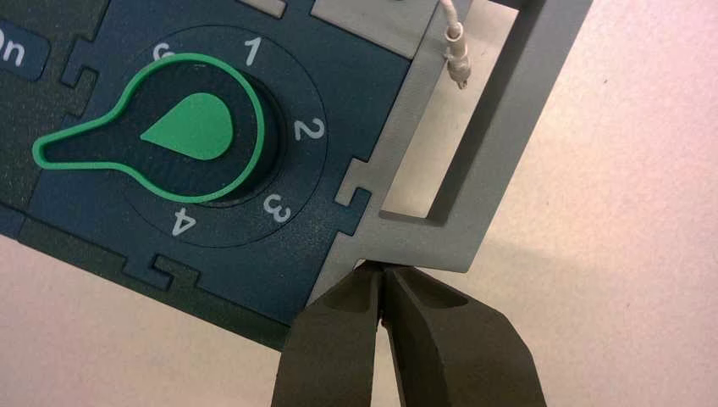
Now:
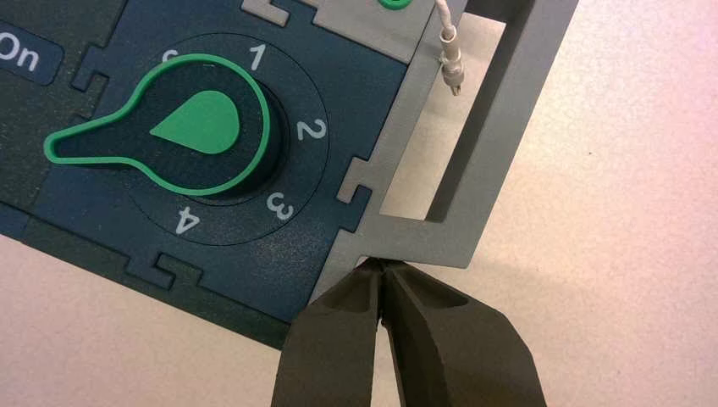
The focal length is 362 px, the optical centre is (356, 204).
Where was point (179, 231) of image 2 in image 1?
moved
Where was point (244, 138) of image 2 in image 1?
moved
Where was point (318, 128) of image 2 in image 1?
moved
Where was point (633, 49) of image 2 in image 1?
out of view
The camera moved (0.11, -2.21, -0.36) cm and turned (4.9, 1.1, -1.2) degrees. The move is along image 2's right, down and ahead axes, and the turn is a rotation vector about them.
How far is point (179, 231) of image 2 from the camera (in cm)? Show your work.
Match in image 1: it moved, so can't triangulate
Estimated depth ≈ 11.4 cm
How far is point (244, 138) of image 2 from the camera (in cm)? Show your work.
Match in image 1: it moved, so can't triangulate
Estimated depth ≈ 9.9 cm
